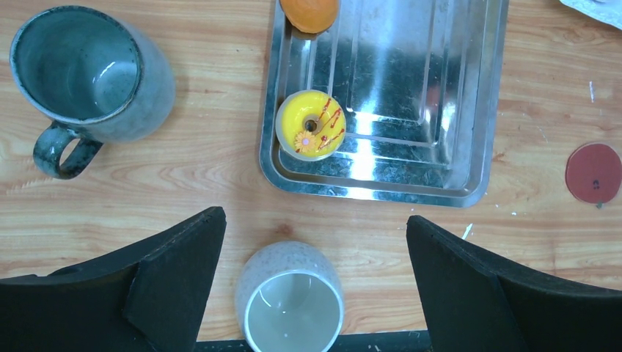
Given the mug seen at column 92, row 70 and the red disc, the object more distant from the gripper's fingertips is the red disc.
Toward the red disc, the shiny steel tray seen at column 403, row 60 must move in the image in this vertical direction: down.
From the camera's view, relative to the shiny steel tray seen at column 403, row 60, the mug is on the left.
